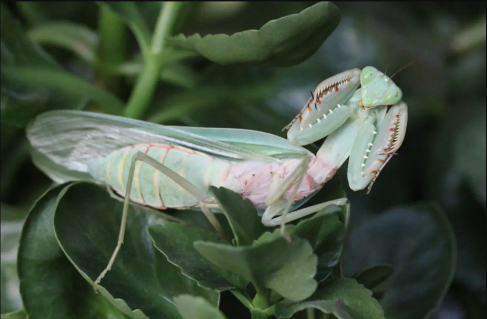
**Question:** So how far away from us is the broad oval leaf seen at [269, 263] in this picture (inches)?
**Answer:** 4.3 in.

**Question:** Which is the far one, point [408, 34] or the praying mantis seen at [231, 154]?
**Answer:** Point [408, 34].

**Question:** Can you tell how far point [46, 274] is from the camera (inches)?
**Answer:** 5.0 in.

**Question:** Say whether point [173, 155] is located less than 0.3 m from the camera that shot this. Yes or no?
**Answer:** Yes.

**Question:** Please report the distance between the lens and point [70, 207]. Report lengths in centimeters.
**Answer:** 12.8 cm.

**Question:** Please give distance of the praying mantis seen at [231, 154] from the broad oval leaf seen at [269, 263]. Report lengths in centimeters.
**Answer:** 3.8 cm.

